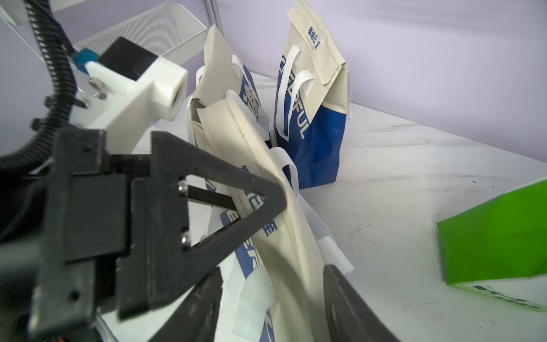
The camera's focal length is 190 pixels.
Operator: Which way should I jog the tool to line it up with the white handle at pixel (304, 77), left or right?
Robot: The answer is right.
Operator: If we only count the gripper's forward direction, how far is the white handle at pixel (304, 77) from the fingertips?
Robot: About 23.2 cm, forward only.
